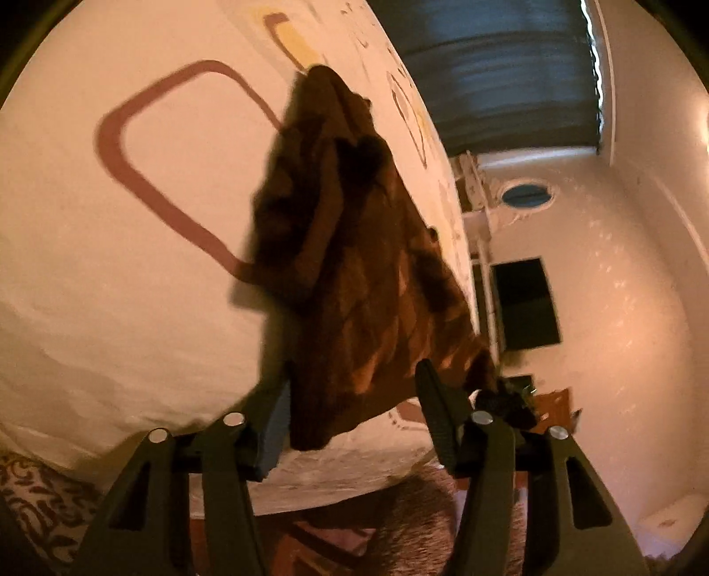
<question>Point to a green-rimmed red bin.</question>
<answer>I can't find the green-rimmed red bin in this picture.</answer>
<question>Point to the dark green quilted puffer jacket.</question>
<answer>This photo doesn't show any dark green quilted puffer jacket.</answer>
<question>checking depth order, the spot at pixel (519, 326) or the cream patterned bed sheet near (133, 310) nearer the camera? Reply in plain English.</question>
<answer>The cream patterned bed sheet near (133, 310) is closer to the camera.</answer>
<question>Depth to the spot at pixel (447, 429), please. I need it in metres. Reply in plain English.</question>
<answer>0.07 meters.</answer>
